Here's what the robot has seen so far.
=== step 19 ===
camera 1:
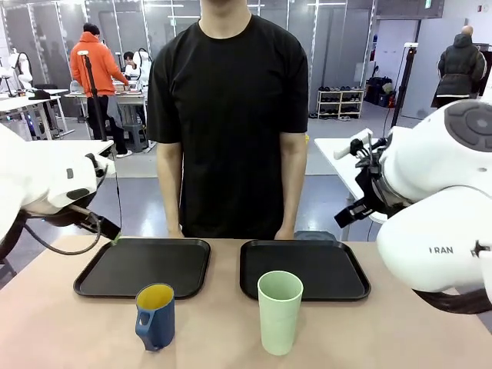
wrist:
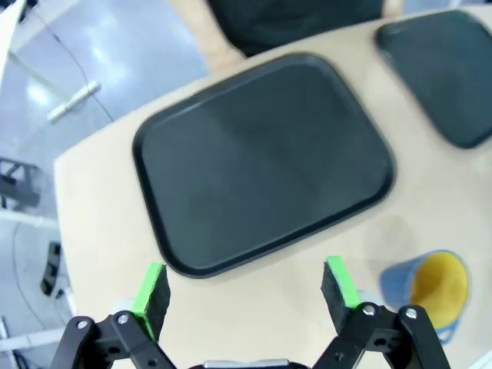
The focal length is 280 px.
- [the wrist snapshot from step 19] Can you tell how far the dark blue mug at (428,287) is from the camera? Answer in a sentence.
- Along the camera's viewing axis, the dark blue mug at (428,287) is 26.7cm out.
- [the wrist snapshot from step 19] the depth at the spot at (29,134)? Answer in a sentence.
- The range from the camera to the spot at (29,134) is 172.6cm.
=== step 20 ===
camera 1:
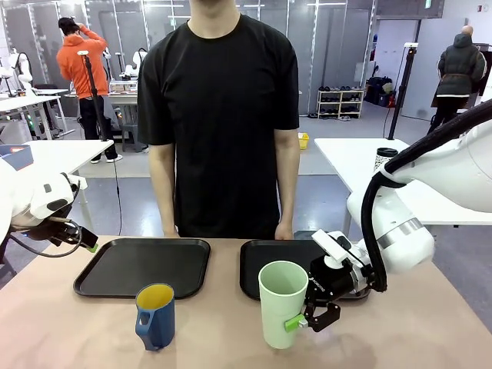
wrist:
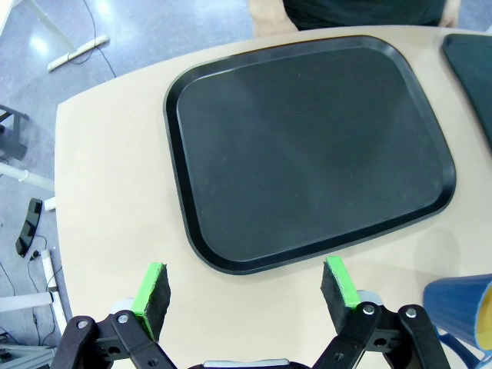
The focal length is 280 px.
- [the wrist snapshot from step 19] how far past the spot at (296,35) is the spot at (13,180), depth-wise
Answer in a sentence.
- The spot at (13,180) is farther from the camera than the spot at (296,35) by 109.6cm.
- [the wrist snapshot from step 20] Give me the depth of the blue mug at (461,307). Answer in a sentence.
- The camera sees the blue mug at (461,307) at a depth of 18.9cm.
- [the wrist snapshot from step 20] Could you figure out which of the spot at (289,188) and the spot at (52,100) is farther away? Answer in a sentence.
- Seen from the camera, of the spot at (289,188) and the spot at (52,100) the further one is the spot at (52,100).
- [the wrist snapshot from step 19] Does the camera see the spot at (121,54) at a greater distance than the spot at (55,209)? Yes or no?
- Yes
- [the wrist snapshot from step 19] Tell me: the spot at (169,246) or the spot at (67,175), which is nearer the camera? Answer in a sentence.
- Of the spot at (169,246) and the spot at (67,175), the camera is closer to the spot at (169,246).
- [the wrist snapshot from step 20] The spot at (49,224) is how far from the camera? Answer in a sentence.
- The photo places the spot at (49,224) at a depth of 121.8cm.
